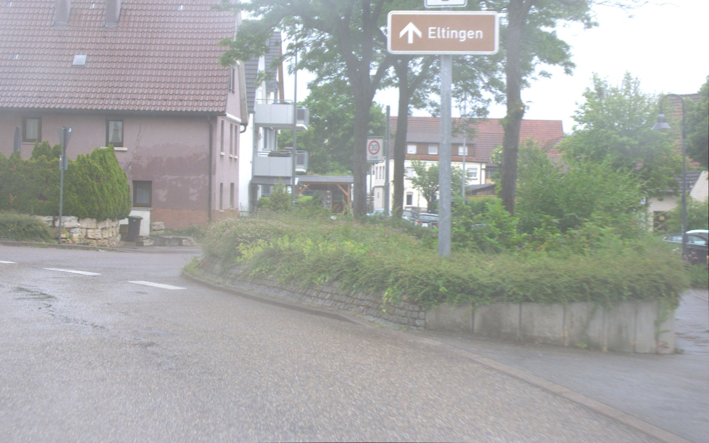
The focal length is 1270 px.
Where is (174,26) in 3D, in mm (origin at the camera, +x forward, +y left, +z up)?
(52735, 7415, 7885)

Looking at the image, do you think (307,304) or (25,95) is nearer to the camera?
(307,304)

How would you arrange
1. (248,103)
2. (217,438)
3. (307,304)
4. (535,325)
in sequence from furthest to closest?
1. (248,103)
2. (307,304)
3. (535,325)
4. (217,438)

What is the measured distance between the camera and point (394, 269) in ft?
47.5

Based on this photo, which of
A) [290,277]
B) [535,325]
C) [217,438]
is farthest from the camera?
[290,277]

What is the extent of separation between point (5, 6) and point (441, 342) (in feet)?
119

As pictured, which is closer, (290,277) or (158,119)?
(290,277)

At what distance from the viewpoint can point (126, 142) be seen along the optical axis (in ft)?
165

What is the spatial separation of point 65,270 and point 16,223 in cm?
1287

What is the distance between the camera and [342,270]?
617 inches

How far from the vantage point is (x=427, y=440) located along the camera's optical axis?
789 cm

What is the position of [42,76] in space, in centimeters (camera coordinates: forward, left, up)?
(5114, 1250, 565)

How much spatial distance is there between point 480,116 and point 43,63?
26.7 m

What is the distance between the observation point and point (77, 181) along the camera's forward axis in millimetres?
38622

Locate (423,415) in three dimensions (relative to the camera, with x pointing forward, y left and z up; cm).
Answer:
(877, -49, -137)

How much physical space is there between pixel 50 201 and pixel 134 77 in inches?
542

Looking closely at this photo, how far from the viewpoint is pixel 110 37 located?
5235 cm

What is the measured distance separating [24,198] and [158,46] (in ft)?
50.4

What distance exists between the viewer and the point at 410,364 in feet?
36.9

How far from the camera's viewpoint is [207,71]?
5118cm

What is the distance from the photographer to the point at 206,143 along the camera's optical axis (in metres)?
50.1

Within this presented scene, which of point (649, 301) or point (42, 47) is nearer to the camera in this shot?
point (649, 301)

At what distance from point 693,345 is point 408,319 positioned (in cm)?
501
